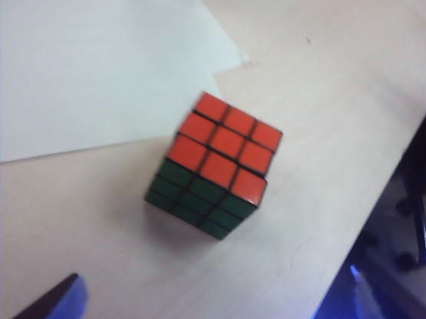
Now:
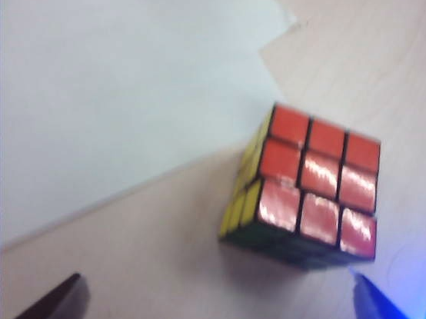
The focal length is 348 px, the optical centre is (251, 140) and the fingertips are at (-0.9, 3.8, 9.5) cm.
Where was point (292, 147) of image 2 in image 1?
[209, 121]
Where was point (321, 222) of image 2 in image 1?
[219, 171]
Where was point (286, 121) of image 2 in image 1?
[209, 104]
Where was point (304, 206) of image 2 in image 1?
[208, 158]
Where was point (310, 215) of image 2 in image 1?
[211, 165]
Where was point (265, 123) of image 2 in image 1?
[195, 104]
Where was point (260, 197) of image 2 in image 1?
[174, 145]
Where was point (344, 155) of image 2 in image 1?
[250, 134]
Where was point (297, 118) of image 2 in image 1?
[218, 104]
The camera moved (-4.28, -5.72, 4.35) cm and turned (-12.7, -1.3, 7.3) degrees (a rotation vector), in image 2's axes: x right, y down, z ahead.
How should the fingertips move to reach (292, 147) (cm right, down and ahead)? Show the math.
Match in image 1: (209, 121)
Lens distortion: small
Corrected for the turn = (209, 121) rotated by (12.7, 1.3, -7.3) degrees = (208, 47)
Shift in y = 47 - 147 = -100 px
Pixels from centre = 47 - 140 = -93 px
Depth = (focal length · move down - pixels from centre · move ahead) / shift = (348 · (-5.72) - (-93) · 4.35) / (-100) = (-1990.56 - (-404.55)) / (-100) = -1586.01 / (-100) = 15.9 cm
Right of the camera = (x - centre x) · depth / focal length = (292 - 251) · 15.9 / 348 = 1.9 cm
Down from the camera = (y - centre y) · depth / focal length = (147 - 140) · 15.9 / 348 = 0.3 cm
From the fingertips = (right, down, depth) - fingertips = (1.9, 0.3, 15.9) - (-0.9, 3.8, 9.5) = (2.8, -3.5, 6.4) cm
Would the fingertips close on that exact spot? no
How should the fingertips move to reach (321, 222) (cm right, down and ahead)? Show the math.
Match in image 1: (219, 171)
Lens distortion: small
Corrected for the turn = (219, 171) rotated by (12.7, 1.3, -7.3) degrees = (226, 97)
Shift in y = 97 - 222 = -125 px
Pixels from centre = 97 - 140 = -43 px
Depth = (focal length · move down - pixels from centre · move ahead) / shift = (348 · (-5.72) - (-43) · 4.35) / (-125) = (-1990.56 - (-187.05)) / (-125) = -1803.51 / (-125) = 14.4 cm
Right of the camera = (x - centre x) · depth / focal length = (321 - 251) · 14.4 / 348 = 2.9 cm
Down from the camera = (y - centre y) · depth / focal length = (222 - 140) · 14.4 / 348 = 3.4 cm
From the fingertips = (right, down, depth) - fingertips = (2.9, 3.4, 14.4) - (-0.9, 3.8, 9.5) = (3.8, -0.4, 4.9) cm
Would the fingertips close on that exact spot? no
